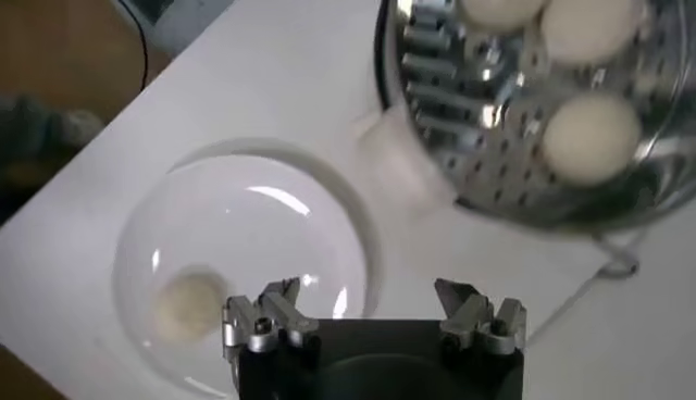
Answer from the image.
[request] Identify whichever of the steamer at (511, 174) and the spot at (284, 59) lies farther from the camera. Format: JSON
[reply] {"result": "spot at (284, 59)"}
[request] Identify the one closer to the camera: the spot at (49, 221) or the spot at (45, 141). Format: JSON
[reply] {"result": "spot at (49, 221)"}
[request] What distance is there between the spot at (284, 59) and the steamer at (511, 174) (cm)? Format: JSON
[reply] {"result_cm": 30.0}
